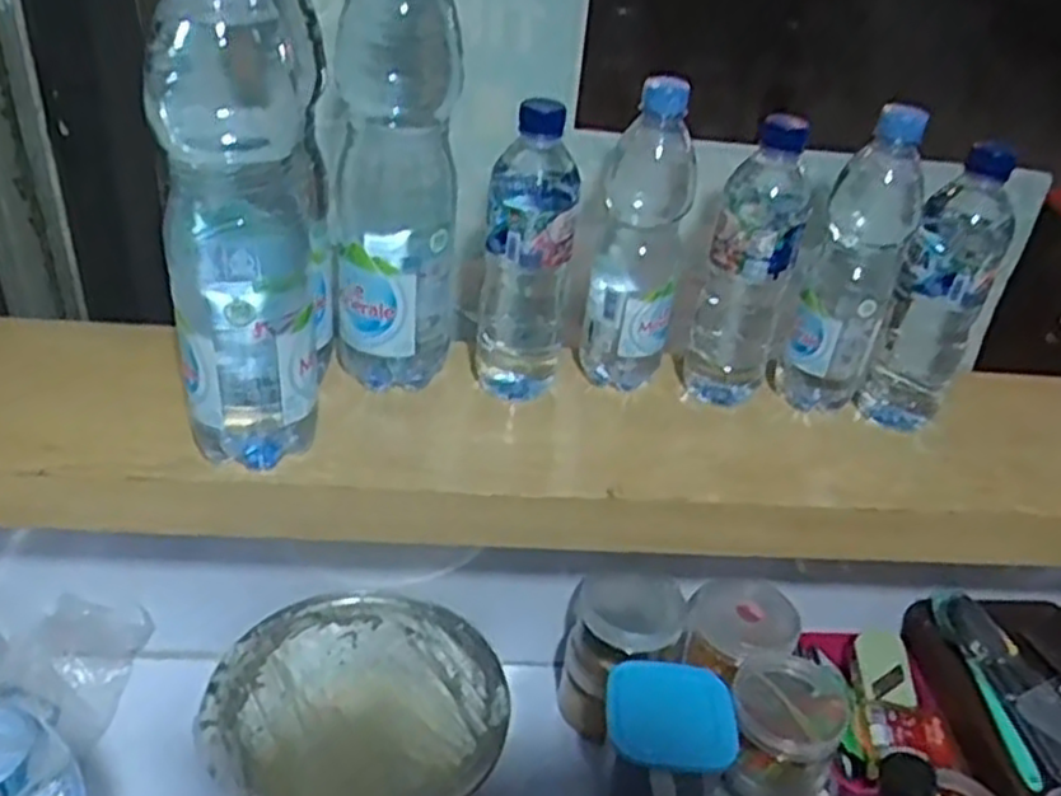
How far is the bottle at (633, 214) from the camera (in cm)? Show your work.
Edge pixels: (669, 75), (615, 389)
True size ≈ 24.2 cm
Apparent size = √((669 - 615)² + (389 - 75)²) = 319 px
Focal length ≈ 930 px
Distance from the camera = focal length × true size / apparent size = 930 × 24.2 / 319 = 70.6 cm
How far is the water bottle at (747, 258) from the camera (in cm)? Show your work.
Edge pixels: (788, 114), (716, 404)
True size ≈ 22.8 cm
Apparent size = √((788 - 716)² + (404 - 114)²) = 299 px
Distance from the camera = focal length × true size / apparent size = 930 × 22.8 / 299 = 70.9 cm
